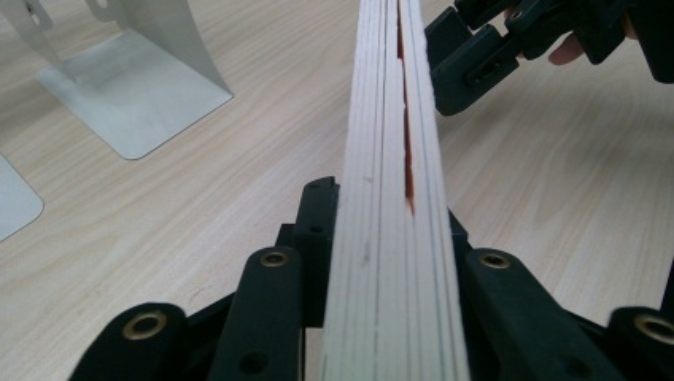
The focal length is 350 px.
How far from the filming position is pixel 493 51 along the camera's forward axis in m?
0.155

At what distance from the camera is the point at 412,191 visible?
80mm

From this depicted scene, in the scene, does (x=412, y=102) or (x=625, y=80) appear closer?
(x=412, y=102)

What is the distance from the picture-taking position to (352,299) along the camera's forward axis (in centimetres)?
6.4

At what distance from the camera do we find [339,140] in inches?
9.08

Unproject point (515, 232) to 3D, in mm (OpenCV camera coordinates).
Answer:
(101, 24, 194)

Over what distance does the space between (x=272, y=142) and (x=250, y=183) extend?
1.39 inches

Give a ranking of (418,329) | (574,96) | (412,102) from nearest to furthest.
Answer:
(418,329), (412,102), (574,96)

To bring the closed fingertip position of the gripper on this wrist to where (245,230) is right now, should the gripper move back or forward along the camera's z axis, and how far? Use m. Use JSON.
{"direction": "forward", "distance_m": 0.077}

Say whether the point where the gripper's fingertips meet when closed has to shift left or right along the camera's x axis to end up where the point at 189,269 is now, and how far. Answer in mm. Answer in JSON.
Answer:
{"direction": "left", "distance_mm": 85}

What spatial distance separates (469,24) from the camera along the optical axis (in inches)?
7.95

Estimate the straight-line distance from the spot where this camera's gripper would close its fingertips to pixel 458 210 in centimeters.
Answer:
10.7

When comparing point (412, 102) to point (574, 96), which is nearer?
point (412, 102)

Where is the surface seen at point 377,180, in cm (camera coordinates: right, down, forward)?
(1.0, -0.3, 8.2)

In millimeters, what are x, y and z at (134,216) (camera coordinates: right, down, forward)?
(-114, 15, 193)

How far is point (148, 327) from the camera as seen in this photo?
60 millimetres

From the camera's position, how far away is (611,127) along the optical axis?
0.244 metres

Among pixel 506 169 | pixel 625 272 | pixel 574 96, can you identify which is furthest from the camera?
pixel 574 96

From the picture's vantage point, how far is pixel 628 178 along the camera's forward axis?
21.8 cm

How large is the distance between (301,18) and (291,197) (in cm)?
19.9

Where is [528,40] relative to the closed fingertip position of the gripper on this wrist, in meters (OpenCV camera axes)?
(0.072, -0.072, 0.032)

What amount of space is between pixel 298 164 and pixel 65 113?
170 millimetres

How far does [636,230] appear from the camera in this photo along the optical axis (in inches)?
7.69

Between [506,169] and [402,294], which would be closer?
[402,294]

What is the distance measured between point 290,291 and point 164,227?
15.2 cm

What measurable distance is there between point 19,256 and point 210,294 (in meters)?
0.104

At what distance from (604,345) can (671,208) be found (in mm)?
210
